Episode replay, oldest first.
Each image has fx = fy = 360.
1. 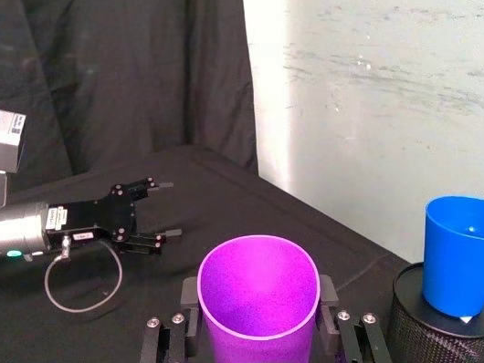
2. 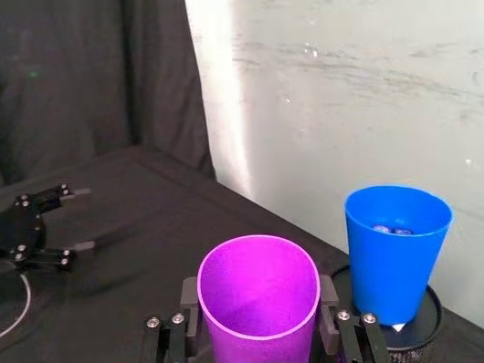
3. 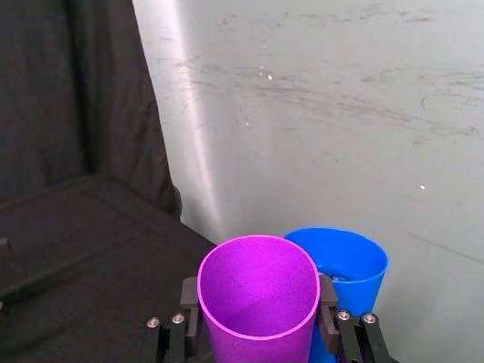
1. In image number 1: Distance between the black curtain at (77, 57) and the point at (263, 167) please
Looks like 0.718 meters.
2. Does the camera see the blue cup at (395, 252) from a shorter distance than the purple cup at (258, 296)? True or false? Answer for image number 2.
false
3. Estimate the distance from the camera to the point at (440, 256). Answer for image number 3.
Roughly 0.572 meters.
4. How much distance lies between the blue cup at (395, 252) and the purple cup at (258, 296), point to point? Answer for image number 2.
I get 0.089 meters.
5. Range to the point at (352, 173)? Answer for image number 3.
Estimated at 0.646 meters.
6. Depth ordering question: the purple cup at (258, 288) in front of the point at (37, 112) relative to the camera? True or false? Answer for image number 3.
true
